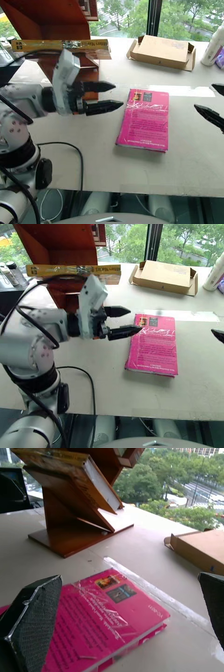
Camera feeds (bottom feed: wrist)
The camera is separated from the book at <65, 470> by 32.7 cm.
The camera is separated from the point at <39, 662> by 7.0 cm.
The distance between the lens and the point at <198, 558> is 40.3 cm.
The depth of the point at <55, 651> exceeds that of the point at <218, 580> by 11.9 cm.
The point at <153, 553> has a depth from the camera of 45.6 cm.
